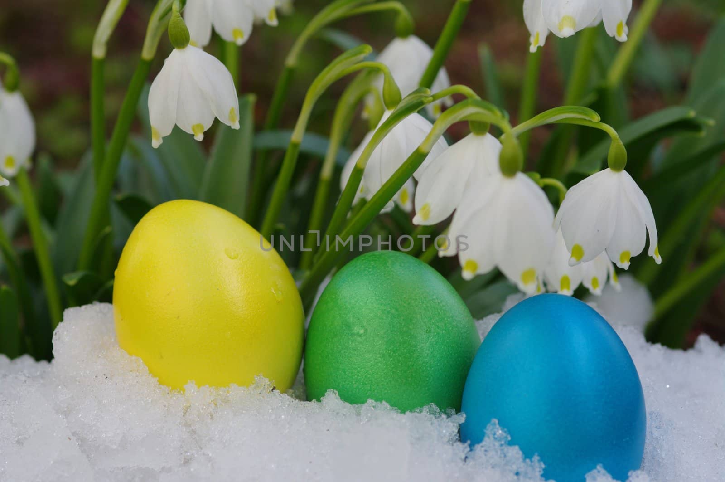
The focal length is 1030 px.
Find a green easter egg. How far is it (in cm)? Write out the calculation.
Position in the image: (390, 335)
Endpoints: (310, 328), (480, 343)
Apparent size = sqrt((480 - 310)^2 + (343 - 328)^2) = 171 px
Actual size: about 4.2 cm
Distance = focal length * actual size / apparent size = 1030 * 4.2 / 171 = 25.3 cm
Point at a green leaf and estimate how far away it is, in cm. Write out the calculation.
Position in the image: (643, 137)
Endpoints: (572, 171), (695, 114)
Apparent size = sqrt((695 - 572)^2 + (171 - 114)^2) = 136 px
Actual size: about 4.3 cm
Distance = focal length * actual size / apparent size = 1030 * 4.3 / 136 = 32.6 cm
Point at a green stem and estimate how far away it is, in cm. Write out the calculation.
Position in the image: (113, 163)
Endpoints: (81, 269), (143, 60)
Apparent size = sqrt((143 - 81)^2 + (269 - 60)^2) = 218 px
Actual size: about 6.2 cm
Distance = focal length * actual size / apparent size = 1030 * 6.2 / 218 = 29.3 cm
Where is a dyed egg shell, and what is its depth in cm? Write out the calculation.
Position in the image: (206, 300)
Endpoints: (130, 235), (296, 376)
Apparent size = sqrt((296 - 130)^2 + (376 - 235)^2) = 218 px
Actual size: about 5.4 cm
Distance = focal length * actual size / apparent size = 1030 * 5.4 / 218 = 25.5 cm
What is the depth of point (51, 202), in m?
0.401
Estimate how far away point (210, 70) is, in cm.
24.6
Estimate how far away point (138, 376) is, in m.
0.264
